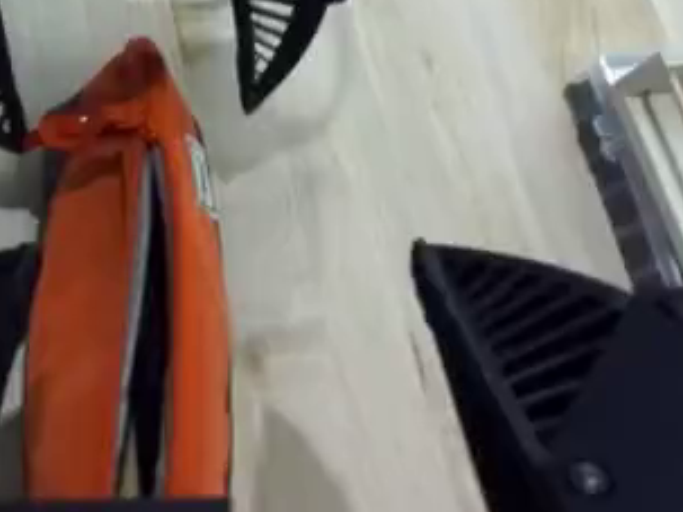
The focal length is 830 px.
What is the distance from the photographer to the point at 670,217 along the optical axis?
460 mm

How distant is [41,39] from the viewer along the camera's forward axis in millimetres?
407

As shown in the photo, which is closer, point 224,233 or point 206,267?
point 206,267

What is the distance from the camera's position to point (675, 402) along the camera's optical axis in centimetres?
13.2

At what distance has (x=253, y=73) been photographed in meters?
0.353

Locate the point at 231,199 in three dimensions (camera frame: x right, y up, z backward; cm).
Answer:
(-5.7, 2.9, -42.2)

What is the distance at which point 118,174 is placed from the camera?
12.79 inches

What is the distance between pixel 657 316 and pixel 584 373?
18 millimetres

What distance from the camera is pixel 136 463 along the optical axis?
0.297 meters

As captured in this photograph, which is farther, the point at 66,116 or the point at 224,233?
the point at 224,233

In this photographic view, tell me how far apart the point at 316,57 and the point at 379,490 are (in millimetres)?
231

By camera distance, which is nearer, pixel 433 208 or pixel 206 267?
pixel 206 267

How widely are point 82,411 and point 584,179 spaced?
32.5cm

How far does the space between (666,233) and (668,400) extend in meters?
0.358

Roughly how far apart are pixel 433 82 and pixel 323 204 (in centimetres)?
10.7

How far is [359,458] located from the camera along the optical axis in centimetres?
40.9

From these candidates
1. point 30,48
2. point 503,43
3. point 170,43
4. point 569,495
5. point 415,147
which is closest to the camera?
point 569,495

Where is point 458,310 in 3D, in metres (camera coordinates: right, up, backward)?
(0.021, -0.010, -0.162)

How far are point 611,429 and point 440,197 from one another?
34.4 centimetres

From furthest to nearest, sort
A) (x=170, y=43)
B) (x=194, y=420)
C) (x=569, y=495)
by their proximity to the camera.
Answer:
1. (x=170, y=43)
2. (x=194, y=420)
3. (x=569, y=495)

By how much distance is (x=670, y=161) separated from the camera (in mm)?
467

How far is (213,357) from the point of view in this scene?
1.014ft

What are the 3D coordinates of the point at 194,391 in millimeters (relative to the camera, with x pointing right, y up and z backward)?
(-54, -49, -302)
